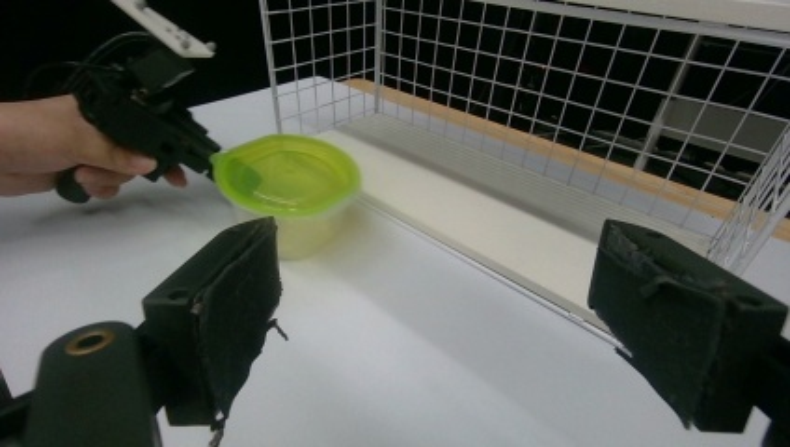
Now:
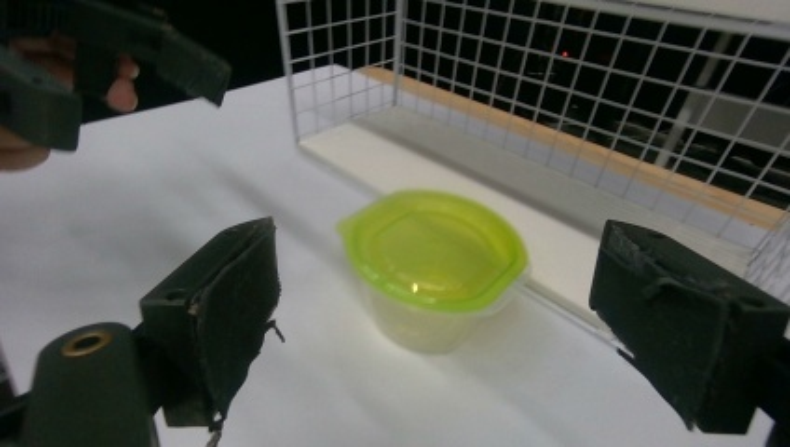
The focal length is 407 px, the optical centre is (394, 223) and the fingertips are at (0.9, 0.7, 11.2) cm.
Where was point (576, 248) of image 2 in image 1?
[551, 240]
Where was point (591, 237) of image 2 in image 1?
[566, 231]
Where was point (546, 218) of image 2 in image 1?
[523, 214]
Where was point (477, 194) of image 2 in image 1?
[457, 193]
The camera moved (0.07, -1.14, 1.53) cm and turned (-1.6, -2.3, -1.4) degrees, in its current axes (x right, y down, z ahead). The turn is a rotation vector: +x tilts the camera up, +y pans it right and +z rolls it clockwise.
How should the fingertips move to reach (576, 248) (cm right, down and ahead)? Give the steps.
In image 1: (551, 240)
Lens distortion: small
With the camera's turn undone = (551, 240) rotated by (1.6, 2.3, 1.4) degrees = (570, 233)
Disparity in y = 233 - 248 = -15 px
Pixels from centre = 233 - 223 = 10 px
Depth = (focal length × move down - pixels from centre × move ahead) / disparity = (407 × (-1.14) - 10 × 1.53) / (-15) = (-463.98 - 15.3) / (-15) = -479.28 / (-15) = 32.0 cm
Right of the camera = (x - centre x) × depth / focal length = (576 - 394) × 32.0 / 407 = 14.3 cm
Down from the camera = (y - centre y) × depth / focal length = (248 - 223) × 32.0 / 407 = 2.0 cm
From the fingertips = (right, down, depth) - fingertips = (14.3, 2.0, 32.0) - (0.9, 0.7, 11.2) = (13.4, 1.3, 20.8) cm
Between the fingers? no
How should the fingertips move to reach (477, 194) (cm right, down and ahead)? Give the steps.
In image 1: (457, 193)
Lens distortion: small
With the camera's turn undone = (457, 193) rotated by (1.6, 2.3, 1.4) degrees = (475, 183)
Disparity in y = 183 - 194 = -11 px
Pixels from centre = 183 - 223 = -40 px
Depth = (focal length × move down - pixels from centre × move ahead) / disparity = (407 × (-1.14) - (-40) × 1.53) / (-11) = (-463.98 - (-61.2)) / (-11) = -402.78 / (-11) = 36.6 cm
Right of the camera = (x - centre x) × depth / focal length = (477 - 394) × 36.6 / 407 = 7.5 cm
Down from the camera = (y - centre y) × depth / focal length = (194 - 223) × 36.6 / 407 = -2.6 cm
From the fingertips = (right, down, depth) - fingertips = (7.5, -2.6, 36.6) - (0.9, 0.7, 11.2) = (6.6, -3.3, 25.4) cm
Between the fingers? no
